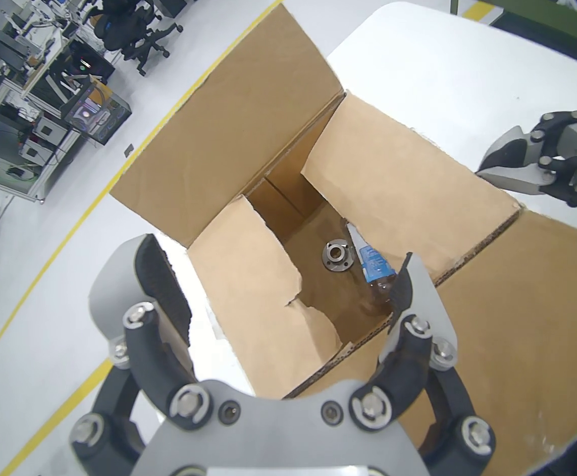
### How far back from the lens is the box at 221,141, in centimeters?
28.6 cm.

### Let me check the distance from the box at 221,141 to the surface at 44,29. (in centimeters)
563.1 cm.

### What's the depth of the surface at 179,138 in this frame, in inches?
10.7 in.

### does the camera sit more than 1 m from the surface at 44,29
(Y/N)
Y.

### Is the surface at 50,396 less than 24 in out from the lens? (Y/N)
N.

